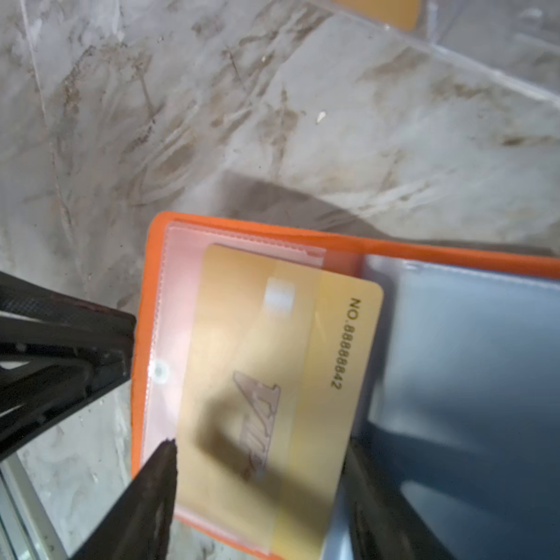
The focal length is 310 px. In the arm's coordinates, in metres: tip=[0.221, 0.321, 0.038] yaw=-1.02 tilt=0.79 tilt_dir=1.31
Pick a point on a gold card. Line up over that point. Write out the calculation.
Gold card: pixel (255, 339)
Going straight down, the gripper lands at: (257, 456)
Offset right in the image ≈ 0.002 m
Offset up in the image ≈ 0.033 m
Image right, in the arm's axes = (cos(yaw), sin(yaw)) = (cos(-1.02), sin(-1.02)) = (0.523, -0.852)
Image up, in the arm's axes = (-sin(yaw), cos(yaw)) = (0.852, 0.523)
Move = offset right × image right + offset up × image up = 0.002 × (0.523, -0.852) + 0.033 × (0.852, 0.523) = (0.029, 0.016) m
Target = tip + move = (0.221, 0.321) + (0.029, 0.016) = (0.250, 0.337) m
Length of the move = √(0.029² + 0.016²) = 0.033 m
Lined up before the move (within 0.02 m)? 0.033 ≥ 0.02, so no
